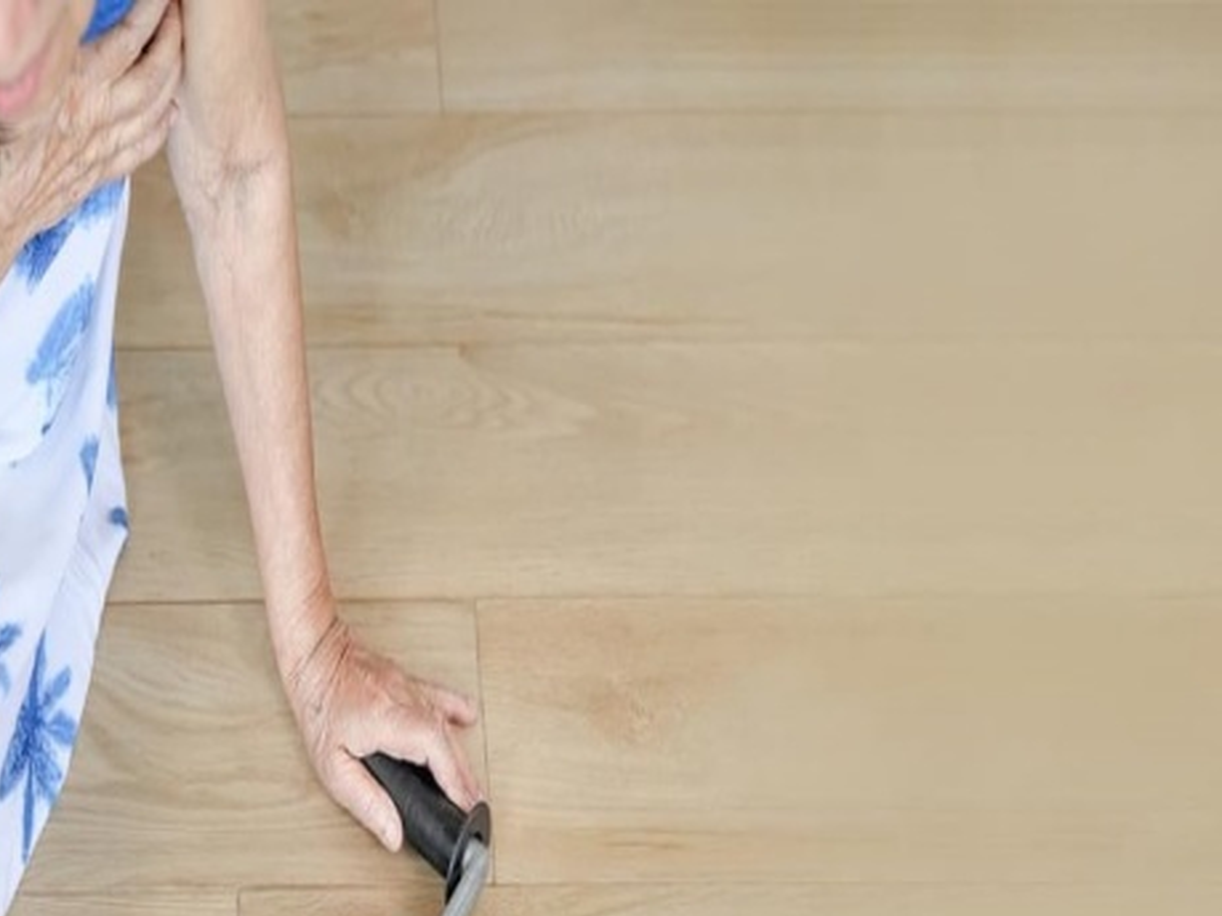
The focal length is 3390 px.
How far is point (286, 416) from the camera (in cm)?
173.8
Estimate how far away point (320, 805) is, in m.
1.829
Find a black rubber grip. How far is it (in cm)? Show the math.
Position in the image: (429, 816)
Endpoints: (379, 754), (461, 872)
Apparent size = √((461 − 379)² + (872 − 754)²) = 144 px
Physical size ≈ 7.5 cm
Depth = focal length × physical size / apparent size = 3390 × 7.5 / 144 = 176.6 cm
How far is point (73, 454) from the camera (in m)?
1.798
